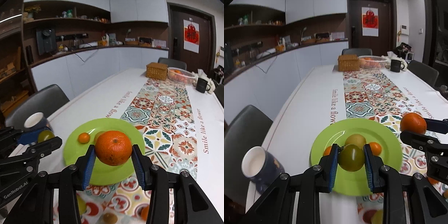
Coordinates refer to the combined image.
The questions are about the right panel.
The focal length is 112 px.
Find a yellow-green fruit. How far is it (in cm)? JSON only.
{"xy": [356, 139], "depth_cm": 24.0}
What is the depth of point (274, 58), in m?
0.908
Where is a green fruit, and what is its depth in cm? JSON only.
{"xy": [351, 157], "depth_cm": 10.3}
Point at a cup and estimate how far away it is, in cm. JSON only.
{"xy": [261, 166], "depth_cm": 14.7}
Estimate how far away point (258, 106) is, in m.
0.747
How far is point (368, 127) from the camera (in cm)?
31.4
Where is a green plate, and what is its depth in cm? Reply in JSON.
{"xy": [390, 146], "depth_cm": 26.2}
